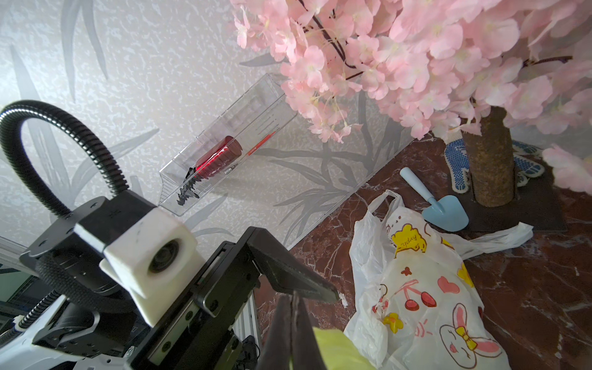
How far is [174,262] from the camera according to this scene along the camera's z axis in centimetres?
12.1

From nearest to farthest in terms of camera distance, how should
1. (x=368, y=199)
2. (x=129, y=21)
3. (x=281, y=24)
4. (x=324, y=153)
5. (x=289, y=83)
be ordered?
(x=281, y=24), (x=289, y=83), (x=129, y=21), (x=368, y=199), (x=324, y=153)

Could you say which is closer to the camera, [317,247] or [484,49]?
[484,49]

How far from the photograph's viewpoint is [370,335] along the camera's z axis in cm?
35.5

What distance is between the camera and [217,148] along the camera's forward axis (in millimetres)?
445

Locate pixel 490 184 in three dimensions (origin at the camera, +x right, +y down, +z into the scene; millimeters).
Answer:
(346, -3, 356)

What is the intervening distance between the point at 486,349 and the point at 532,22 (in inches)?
13.51

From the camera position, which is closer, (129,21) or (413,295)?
(413,295)

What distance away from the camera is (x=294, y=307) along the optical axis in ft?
0.27

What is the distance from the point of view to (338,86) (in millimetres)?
243

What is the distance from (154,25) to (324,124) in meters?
0.40

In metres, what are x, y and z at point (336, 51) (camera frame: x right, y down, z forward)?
(0.056, -0.147, 0.243)

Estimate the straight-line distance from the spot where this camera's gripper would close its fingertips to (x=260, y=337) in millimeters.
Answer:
550

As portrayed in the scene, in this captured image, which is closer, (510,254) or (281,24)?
(281,24)

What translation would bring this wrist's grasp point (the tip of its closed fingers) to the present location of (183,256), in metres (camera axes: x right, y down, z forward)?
(-0.065, -0.011, 0.031)

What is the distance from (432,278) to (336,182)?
40.0cm

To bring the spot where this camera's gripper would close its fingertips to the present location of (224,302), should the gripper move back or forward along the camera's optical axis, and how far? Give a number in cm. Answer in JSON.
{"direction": "forward", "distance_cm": 6.5}

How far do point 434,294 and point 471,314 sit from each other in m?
0.05

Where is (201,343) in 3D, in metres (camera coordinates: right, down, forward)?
(-0.066, 0.109, 0.155)

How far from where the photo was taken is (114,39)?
1.314 ft

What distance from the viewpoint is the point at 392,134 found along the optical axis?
0.67m

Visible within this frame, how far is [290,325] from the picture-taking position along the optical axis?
7.3 centimetres

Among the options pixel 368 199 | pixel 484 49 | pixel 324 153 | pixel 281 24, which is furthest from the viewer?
pixel 324 153

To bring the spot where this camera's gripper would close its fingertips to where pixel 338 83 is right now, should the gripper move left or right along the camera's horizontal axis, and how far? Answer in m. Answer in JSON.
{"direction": "right", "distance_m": 0.056}

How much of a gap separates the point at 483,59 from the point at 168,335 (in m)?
0.31

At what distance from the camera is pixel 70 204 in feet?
1.65

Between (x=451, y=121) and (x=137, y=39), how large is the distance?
21.94 inches
